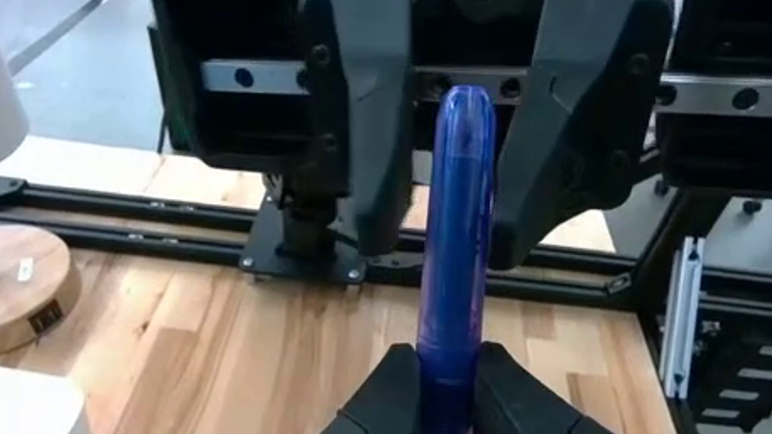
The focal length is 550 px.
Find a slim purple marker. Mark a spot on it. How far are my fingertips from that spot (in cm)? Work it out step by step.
Where the fingertips would meet: pixel (453, 375), depth ≈ 11.0 cm
Slim purple marker: pixel (460, 276), depth ≈ 9.5 cm
Forward = object depth − fingertip depth = 9.5 − 11.0 = -1.5 cm
Right of the fingertips ≈ 0.0 cm
Down from the fingertips ≈ -2.0 cm
Total distance = √(forward² + right² + down²) = √((-1.5)² + 0.0² + (-2.0)²) = 2.5 cm
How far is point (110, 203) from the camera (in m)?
0.602
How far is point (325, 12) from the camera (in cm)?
14.1
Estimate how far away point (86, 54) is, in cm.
273.4
